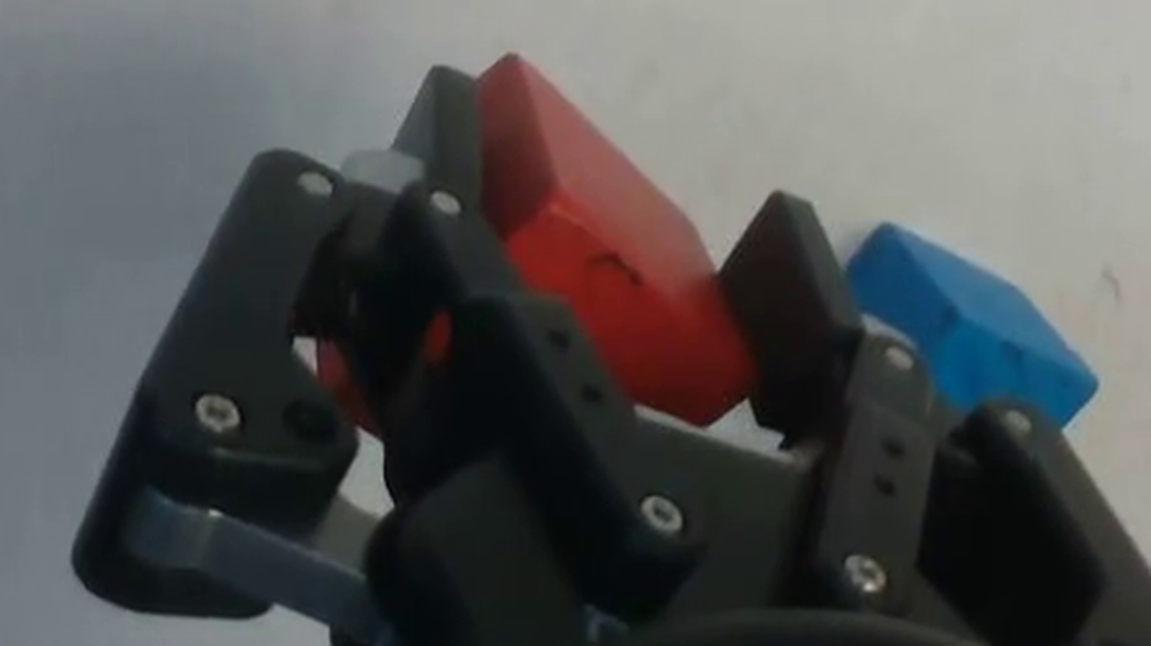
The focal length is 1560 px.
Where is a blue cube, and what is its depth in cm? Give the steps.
Location: (984, 338)
Edge pixels: (872, 234), (1062, 423)
Size in the image = √((1062 - 872)² + (423 - 234)²) = 268 px
Physical size ≈ 6.9 cm
Distance from the camera = focal length · physical size / size in the image = 1560 · 6.9 / 268 = 40.2 cm
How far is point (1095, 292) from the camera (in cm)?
44.5
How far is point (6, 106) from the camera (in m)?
0.368
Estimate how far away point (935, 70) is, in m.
0.397
